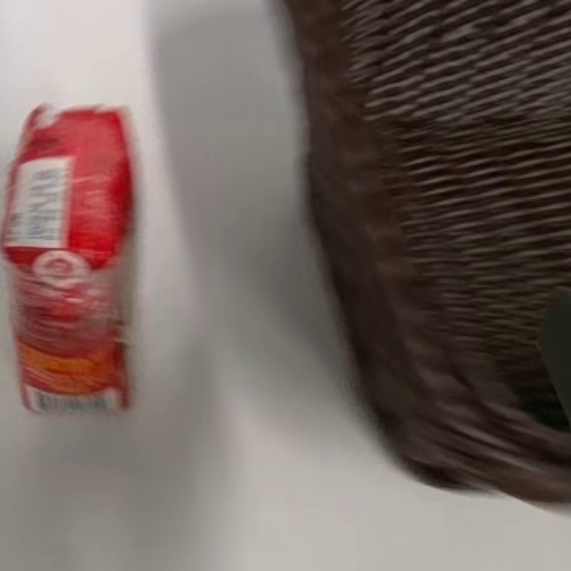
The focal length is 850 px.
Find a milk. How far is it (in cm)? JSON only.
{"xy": [67, 252], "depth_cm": 20.8}
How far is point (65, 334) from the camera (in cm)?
23.1
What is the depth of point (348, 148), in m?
0.22
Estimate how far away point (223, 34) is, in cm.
38.5
